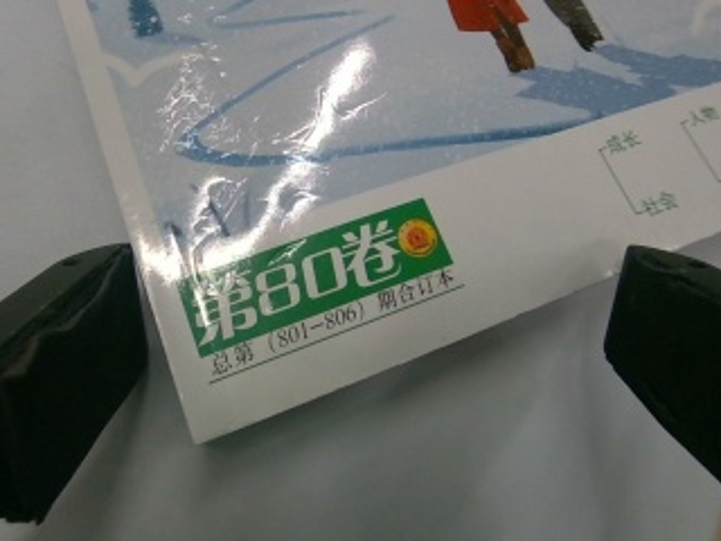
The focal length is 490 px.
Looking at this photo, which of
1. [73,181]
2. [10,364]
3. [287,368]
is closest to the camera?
[10,364]

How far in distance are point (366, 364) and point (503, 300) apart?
2.8cm

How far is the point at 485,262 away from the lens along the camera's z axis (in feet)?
0.297

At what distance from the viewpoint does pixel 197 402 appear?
3.03 inches

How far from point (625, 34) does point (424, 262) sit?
7.7 cm

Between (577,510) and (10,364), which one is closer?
(10,364)

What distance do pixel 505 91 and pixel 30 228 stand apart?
0.336 ft

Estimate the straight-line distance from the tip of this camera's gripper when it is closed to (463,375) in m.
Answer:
0.027

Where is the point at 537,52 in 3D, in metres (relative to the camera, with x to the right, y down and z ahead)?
(0.039, -0.048, 0.108)

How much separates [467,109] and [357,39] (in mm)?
27

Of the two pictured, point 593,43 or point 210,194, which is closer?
point 210,194

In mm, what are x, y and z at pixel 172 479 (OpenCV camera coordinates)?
(-35, 39, 90)

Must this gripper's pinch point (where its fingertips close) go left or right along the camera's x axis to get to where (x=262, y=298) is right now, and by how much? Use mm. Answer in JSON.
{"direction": "left", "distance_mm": 23}

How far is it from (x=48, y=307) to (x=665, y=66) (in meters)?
0.131

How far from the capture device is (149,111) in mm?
90

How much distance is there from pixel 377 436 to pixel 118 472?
0.163 feet

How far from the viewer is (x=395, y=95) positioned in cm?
9.9

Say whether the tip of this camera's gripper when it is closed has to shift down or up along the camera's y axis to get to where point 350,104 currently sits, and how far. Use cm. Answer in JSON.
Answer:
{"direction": "up", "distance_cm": 3.5}

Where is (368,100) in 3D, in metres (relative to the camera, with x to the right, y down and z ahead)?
(0.001, -0.034, 0.097)

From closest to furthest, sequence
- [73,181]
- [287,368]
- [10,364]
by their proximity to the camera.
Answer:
[10,364]
[287,368]
[73,181]

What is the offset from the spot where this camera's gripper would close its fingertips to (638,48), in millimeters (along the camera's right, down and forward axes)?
(57, -52, 1)

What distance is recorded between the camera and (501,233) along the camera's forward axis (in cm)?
9.2

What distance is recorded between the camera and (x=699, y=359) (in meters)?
0.071

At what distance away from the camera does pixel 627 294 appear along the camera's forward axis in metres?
0.082

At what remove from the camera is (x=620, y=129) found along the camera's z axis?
4.09 inches

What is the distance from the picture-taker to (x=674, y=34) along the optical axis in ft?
0.385

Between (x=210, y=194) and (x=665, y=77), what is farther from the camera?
(x=665, y=77)
